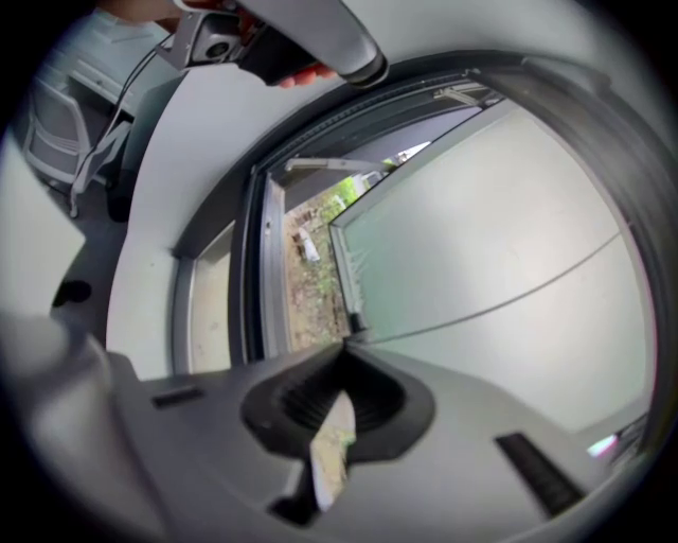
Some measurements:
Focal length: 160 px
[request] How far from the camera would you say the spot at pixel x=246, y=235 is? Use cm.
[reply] 26 cm
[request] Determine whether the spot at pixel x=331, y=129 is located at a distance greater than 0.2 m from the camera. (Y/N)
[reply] Y
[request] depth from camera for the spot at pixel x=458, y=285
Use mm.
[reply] 305 mm
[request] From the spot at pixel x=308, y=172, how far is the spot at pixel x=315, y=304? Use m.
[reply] 1.45 m
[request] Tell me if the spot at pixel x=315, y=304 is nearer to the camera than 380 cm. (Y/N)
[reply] Y
